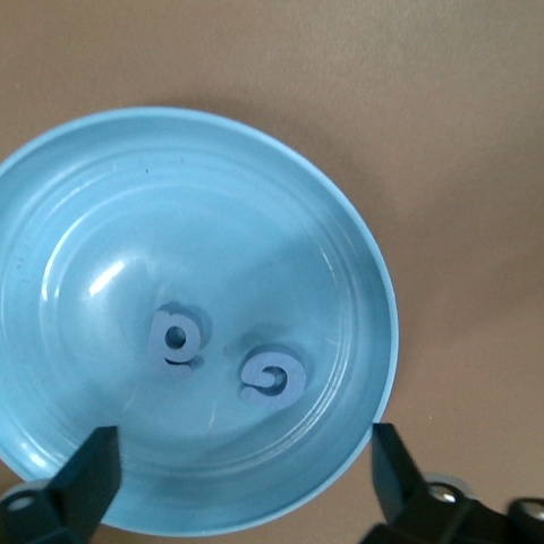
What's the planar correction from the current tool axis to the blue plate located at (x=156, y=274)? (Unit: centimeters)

left: 4.3, up: 5.4

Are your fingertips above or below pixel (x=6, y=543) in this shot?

above

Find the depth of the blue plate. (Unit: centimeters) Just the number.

20.4

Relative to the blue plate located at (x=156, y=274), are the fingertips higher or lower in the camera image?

lower

